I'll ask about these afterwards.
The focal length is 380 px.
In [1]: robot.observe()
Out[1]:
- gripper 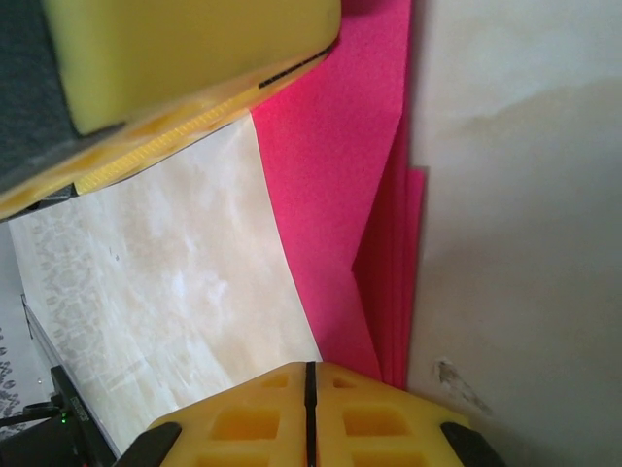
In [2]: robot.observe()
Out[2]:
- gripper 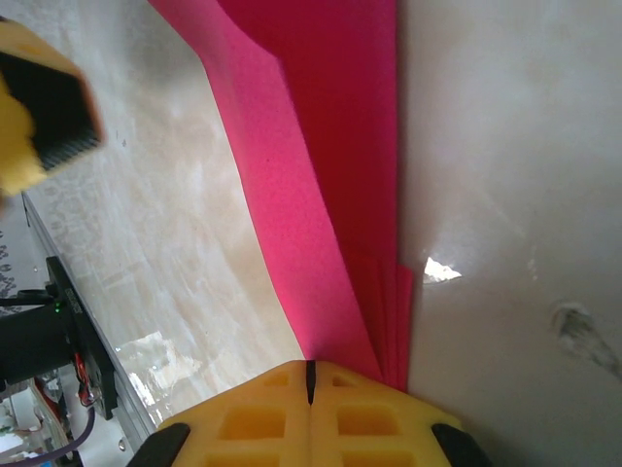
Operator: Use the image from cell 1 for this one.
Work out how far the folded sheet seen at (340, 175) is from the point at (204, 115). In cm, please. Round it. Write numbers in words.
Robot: three centimetres
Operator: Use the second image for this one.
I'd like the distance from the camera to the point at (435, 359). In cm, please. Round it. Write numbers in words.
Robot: seven centimetres
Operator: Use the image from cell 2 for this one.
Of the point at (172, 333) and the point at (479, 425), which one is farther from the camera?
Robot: the point at (172, 333)
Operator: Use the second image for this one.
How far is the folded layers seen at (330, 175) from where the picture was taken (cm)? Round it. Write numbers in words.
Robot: seven centimetres
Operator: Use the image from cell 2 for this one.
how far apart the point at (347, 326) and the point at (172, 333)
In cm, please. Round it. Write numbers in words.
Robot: twelve centimetres
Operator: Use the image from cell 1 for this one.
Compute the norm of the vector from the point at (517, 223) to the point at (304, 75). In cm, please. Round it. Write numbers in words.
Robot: five centimetres
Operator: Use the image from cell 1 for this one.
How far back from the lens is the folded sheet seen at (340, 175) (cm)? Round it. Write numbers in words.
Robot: seven centimetres
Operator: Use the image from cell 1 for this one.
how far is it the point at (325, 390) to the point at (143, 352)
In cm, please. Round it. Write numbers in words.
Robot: sixteen centimetres
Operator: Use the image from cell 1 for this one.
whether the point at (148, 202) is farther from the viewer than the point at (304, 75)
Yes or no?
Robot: yes
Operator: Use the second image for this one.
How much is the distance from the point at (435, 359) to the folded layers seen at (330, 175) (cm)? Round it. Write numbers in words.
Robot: four centimetres
